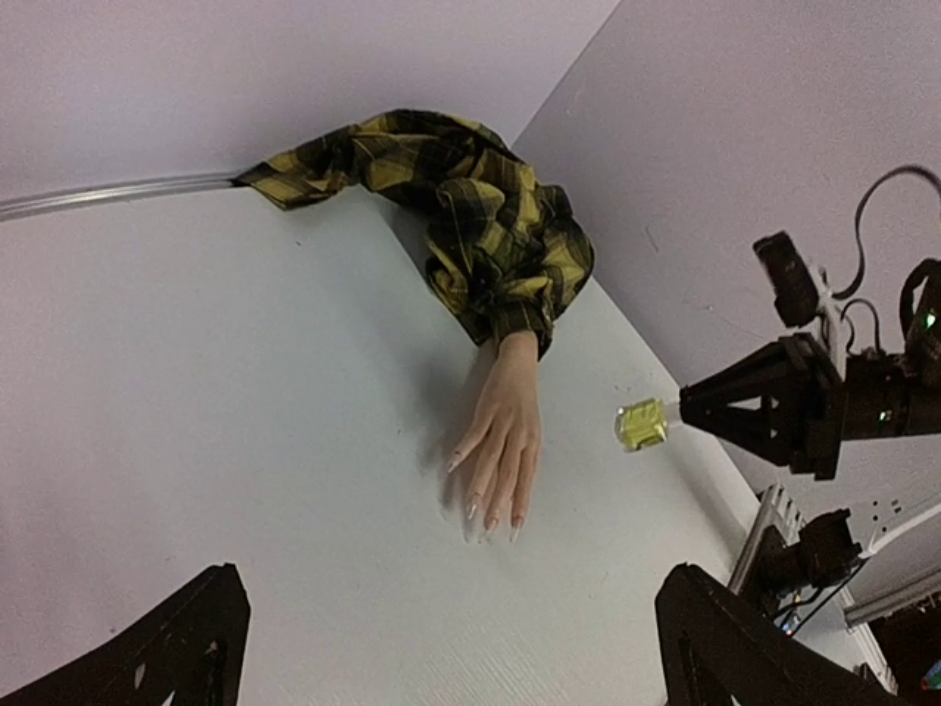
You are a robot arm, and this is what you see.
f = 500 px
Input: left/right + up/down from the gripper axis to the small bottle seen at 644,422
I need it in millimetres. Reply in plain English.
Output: To line the gripper up with the small bottle seen at 644,422 in its own frame, it should move 126 mm to the right and 99 mm down.
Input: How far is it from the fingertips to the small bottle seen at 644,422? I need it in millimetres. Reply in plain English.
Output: Distance from the claw tips to the small bottle seen at 644,422 is estimated at 260 mm.
